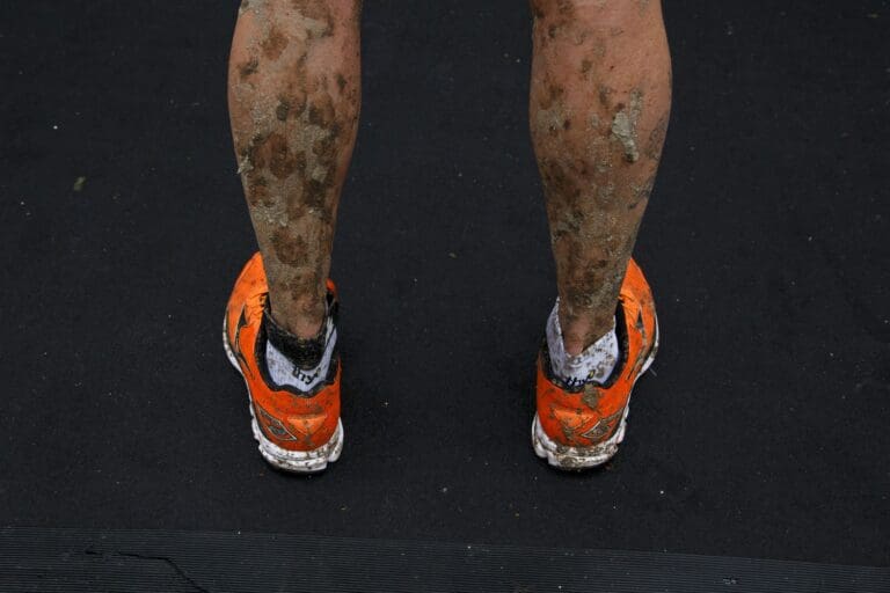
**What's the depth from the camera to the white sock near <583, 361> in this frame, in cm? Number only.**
134

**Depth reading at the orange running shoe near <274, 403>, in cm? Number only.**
134

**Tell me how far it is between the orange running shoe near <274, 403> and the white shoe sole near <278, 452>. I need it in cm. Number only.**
5

